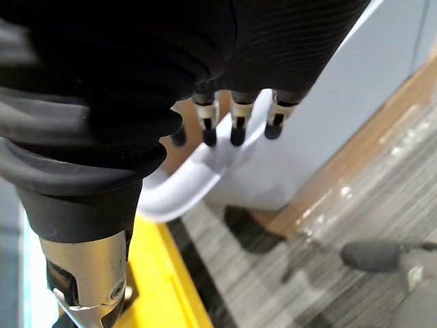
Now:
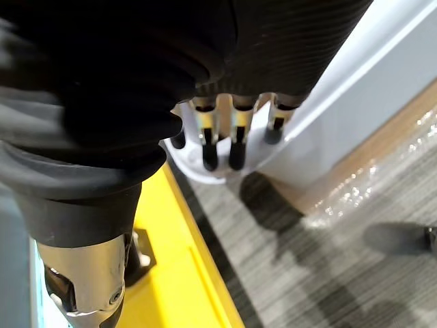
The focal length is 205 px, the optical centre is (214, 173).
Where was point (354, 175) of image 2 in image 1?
[325, 195]
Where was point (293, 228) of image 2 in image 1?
[275, 250]
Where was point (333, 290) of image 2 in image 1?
[318, 312]
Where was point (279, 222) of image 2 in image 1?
[262, 245]
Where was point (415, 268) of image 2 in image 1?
[393, 285]
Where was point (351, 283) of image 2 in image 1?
[334, 303]
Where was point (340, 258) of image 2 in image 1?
[321, 279]
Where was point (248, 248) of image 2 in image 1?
[234, 273]
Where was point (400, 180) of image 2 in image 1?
[369, 197]
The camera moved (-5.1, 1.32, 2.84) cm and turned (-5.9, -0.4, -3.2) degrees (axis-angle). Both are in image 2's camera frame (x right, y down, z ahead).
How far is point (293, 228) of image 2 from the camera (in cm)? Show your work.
Same point in image 1: (275, 250)
Lens distortion: small
With the camera's turn undone = (275, 250) rotated by (5.9, 0.4, 3.2) degrees = (271, 230)
Disparity in x = 271 - 293 = -22 px
Pixels from centre = 271 - 214 = 57 px
Depth = (focal length × move right - pixels from centre × move ahead) / disparity = (205 × (-5.1) - 57 × 2.84) / (-22) = (-1045.5 - 161.88) / (-22) = -1207.38 / (-22) = 54.9 cm
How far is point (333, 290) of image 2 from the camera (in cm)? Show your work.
Same point in image 1: (318, 312)
Lens distortion: small
With the camera's turn undone = (318, 312) rotated by (5.9, 0.4, 3.2) degrees = (306, 289)
Disparity in x = 306 - 333 = -27 px
Pixels from centre = 306 - 214 = 92 px
Depth = (focal length × move right - pixels from centre × move ahead) / disparity = (205 × (-5.1) - 92 × 2.84) / (-27) = (-1045.5 - 261.28) / (-27) = -1306.78 / (-27) = 48.4 cm
